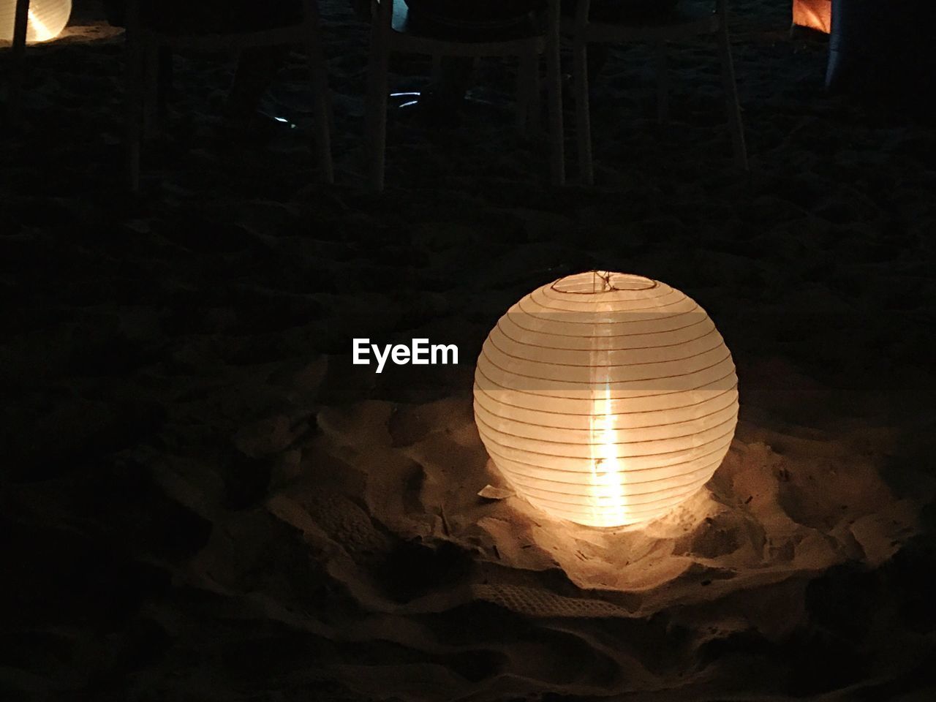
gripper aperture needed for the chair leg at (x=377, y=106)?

approximately 4 cm

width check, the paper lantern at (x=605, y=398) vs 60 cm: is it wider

no

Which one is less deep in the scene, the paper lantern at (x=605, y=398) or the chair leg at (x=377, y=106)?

the paper lantern

